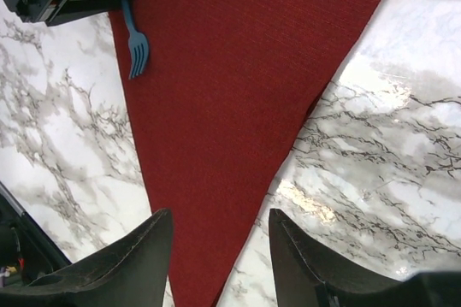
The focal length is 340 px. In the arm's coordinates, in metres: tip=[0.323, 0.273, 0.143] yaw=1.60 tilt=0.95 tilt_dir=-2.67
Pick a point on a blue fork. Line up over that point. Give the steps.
Blue fork: pixel (138, 46)
Where the gripper would land: (311, 191)
Offset right in the image ≈ -0.168 m
Offset up in the image ≈ 0.137 m
Image right, in the arm's axes = (cos(yaw), sin(yaw)) = (cos(1.60), sin(1.60)) = (-0.029, 1.000)
Image up, in the arm's axes = (-sin(yaw), cos(yaw)) = (-1.000, -0.029)
Move = offset right × image right + offset up × image up = -0.168 × (-0.029, 1.000) + 0.137 × (-1.000, -0.029) = (-0.132, -0.172) m
Target = tip + move = (0.323, 0.273) + (-0.132, -0.172) = (0.191, 0.101) m
Length of the move = √((-0.132)² + (-0.172)²) = 0.217 m
Lined up before the move (within 0.02 m)? 0.217 ≥ 0.02, so no
